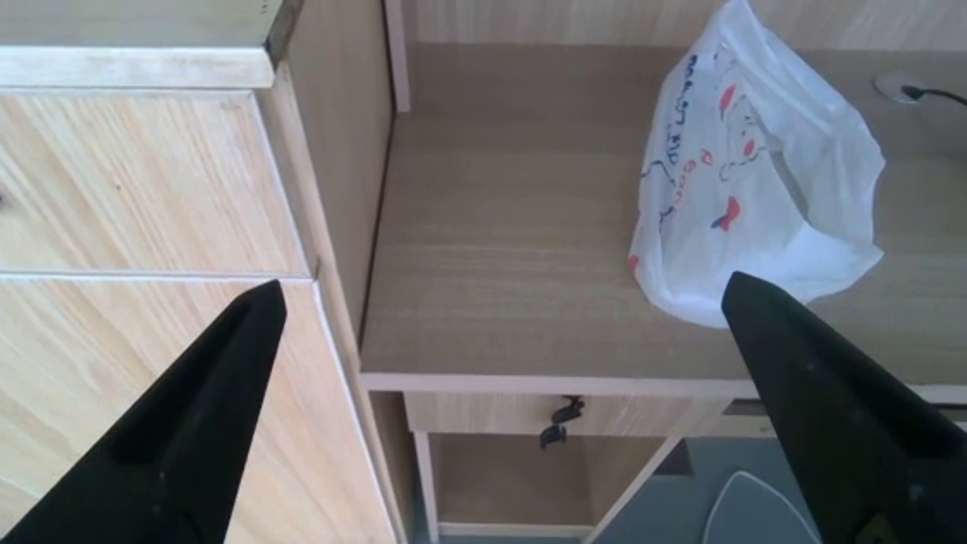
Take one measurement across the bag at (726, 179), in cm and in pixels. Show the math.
True span ≈ 22.3 cm
Edge pixels: (656, 111), (839, 290)
Apparent span = √((839 − 656)² + (290 − 111)²) = 256 px
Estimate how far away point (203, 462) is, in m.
0.091
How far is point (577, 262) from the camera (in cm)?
51.3
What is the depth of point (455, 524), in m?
0.949
